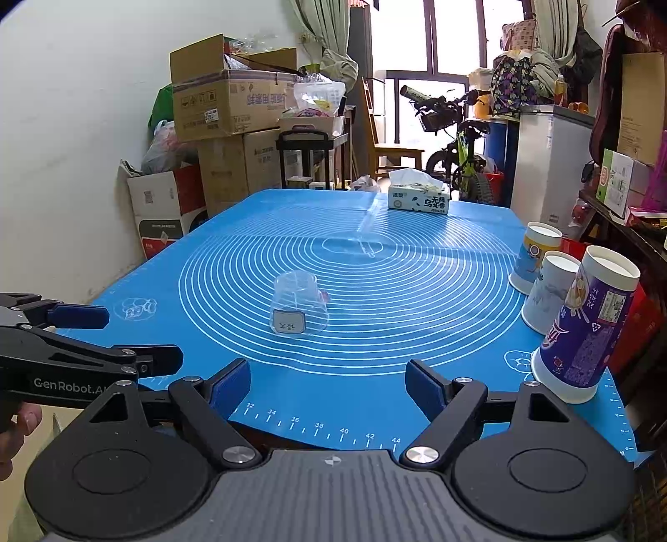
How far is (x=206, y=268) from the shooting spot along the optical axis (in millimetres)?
446

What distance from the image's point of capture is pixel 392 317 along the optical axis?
32.8cm

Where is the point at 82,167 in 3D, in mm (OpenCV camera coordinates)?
(-1031, -519, 888)

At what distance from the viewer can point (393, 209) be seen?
0.640 metres

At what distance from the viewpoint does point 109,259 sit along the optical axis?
1.147 metres

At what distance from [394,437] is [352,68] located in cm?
202.3

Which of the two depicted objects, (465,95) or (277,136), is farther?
(465,95)

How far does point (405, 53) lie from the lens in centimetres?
232.9

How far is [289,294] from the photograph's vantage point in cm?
29.9

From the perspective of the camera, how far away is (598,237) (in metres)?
0.916

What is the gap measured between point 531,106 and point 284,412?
1.895 metres

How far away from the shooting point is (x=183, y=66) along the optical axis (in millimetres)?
756

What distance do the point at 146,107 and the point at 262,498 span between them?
65.12 inches

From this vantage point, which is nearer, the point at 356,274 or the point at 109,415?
the point at 109,415

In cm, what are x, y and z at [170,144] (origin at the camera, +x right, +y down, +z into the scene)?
(-67.1, -61.1, 104.6)

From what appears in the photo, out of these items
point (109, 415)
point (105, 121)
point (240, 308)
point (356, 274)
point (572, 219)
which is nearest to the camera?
point (109, 415)

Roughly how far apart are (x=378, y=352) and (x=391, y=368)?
0.079ft

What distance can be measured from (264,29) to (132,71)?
881 mm

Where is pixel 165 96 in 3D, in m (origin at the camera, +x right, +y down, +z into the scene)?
(-0.761, -0.890, 1.046)

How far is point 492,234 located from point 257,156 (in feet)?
2.746

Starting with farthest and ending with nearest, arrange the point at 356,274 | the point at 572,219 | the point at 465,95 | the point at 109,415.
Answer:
the point at 465,95, the point at 572,219, the point at 356,274, the point at 109,415

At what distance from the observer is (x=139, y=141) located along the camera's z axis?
1.134 meters

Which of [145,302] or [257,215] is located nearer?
[145,302]
